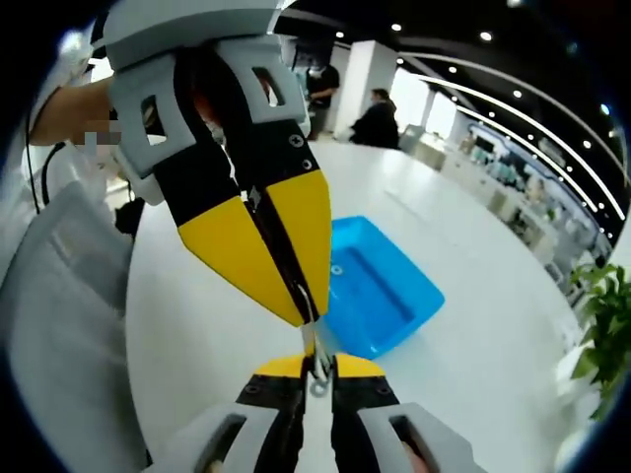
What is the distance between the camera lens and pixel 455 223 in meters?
0.493

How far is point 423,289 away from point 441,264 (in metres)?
0.158

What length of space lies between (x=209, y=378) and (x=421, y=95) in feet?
18.425

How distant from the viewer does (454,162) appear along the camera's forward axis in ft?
6.490

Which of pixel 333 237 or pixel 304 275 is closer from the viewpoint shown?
pixel 304 275

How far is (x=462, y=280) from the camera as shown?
12.69 inches

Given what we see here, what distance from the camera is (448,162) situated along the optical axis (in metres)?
2.047

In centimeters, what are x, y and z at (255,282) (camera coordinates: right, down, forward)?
(-1.9, 1.0, 6.1)

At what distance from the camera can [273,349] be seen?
19.1cm

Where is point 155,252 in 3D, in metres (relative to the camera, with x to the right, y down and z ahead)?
(-0.243, 0.003, 0.243)

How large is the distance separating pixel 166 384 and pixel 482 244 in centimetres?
69.4

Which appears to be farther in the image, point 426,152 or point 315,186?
point 426,152

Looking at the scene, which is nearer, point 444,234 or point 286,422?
point 286,422

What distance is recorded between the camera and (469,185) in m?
1.870

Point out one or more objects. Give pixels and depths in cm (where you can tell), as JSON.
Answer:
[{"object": "small washer", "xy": [338, 268], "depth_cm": 28.7}, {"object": "blue container", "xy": [380, 285], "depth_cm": 27.4}, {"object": "tweezers", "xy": [311, 340]}]

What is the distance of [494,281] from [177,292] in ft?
1.899

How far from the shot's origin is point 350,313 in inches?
7.27

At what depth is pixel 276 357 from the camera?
186 mm
